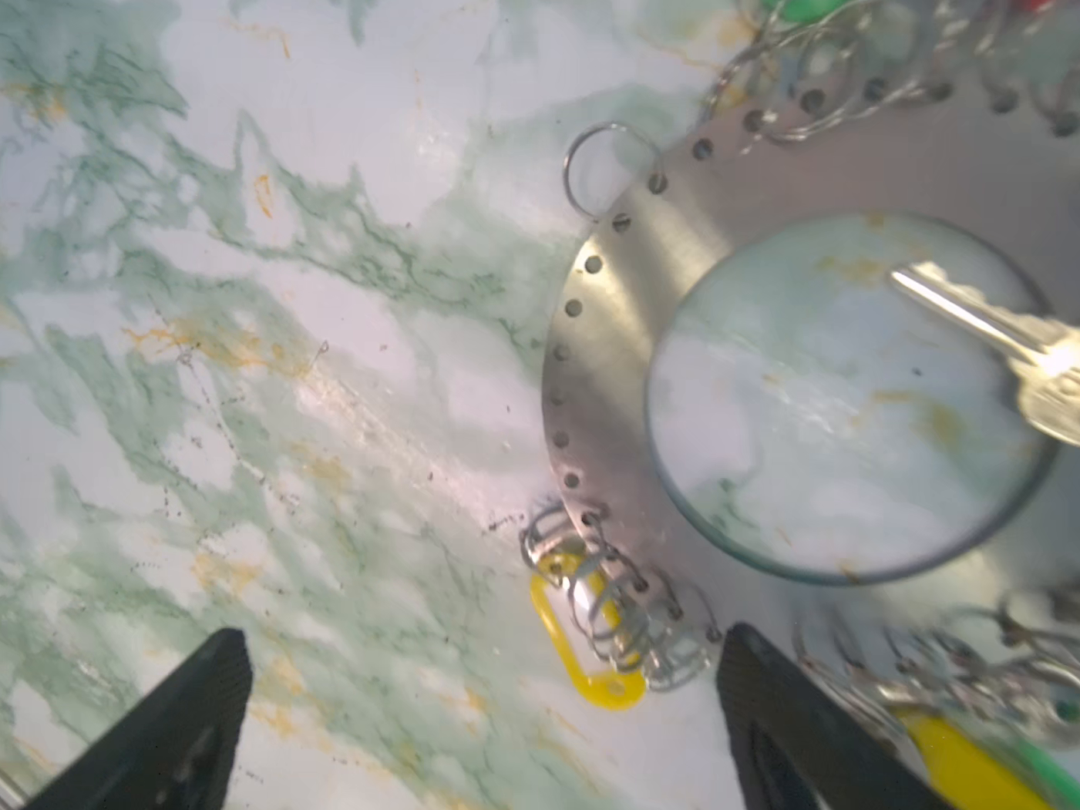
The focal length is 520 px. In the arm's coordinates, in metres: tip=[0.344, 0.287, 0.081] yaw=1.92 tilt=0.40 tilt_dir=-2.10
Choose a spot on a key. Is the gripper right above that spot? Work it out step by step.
Key: at (1074, 384)
Going straight down, the gripper lands at: (528, 505)
Offset right in the image ≈ 0.117 m
Offset up in the image ≈ 0.041 m
Image right, in the arm's axes = (cos(yaw), sin(yaw)) = (cos(1.92), sin(1.92)) = (-0.342, 0.940)
Image up, in the arm's axes = (-sin(yaw), cos(yaw)) = (-0.940, -0.342)
Move = offset right × image right + offset up × image up = 0.117 × (-0.342, 0.940) + 0.041 × (-0.940, -0.342) = (-0.079, 0.096) m
Goal = tip + move = (0.344, 0.287) + (-0.079, 0.096) = (0.265, 0.383) m
Distance to move = √((-0.079)² + 0.096²) = 0.124 m
Lined up (within 0.02 m)? 0.124 ≥ 0.02, so no
